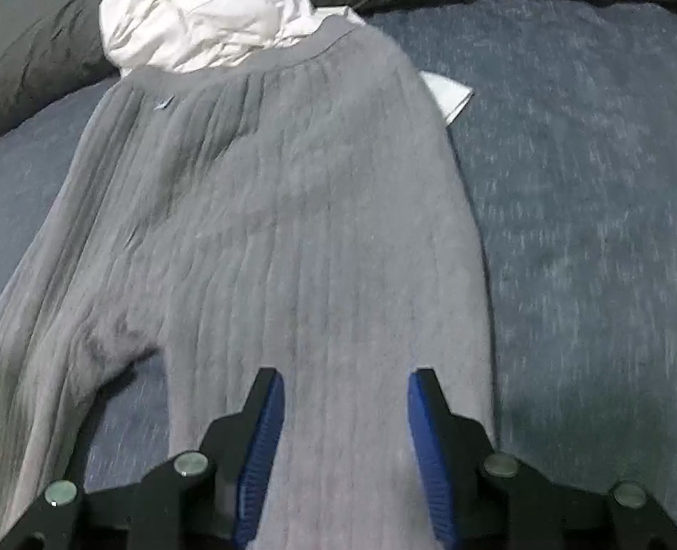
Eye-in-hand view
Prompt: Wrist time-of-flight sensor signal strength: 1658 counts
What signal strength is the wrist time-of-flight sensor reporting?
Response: The sensor is reporting a signal strength of 1658 counts.

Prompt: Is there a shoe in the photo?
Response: No, there is no shoe in view.

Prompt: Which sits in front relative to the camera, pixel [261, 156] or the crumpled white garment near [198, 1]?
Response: Pixel [261, 156].

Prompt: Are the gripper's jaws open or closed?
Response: The gripper's jaws are open.

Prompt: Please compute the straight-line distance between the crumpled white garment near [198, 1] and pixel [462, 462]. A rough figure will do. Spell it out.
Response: Fifty centimetres.

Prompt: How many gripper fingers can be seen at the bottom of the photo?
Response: Two gripper fingers can be seen.

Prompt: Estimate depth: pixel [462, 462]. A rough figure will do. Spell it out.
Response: Seven centimetres.

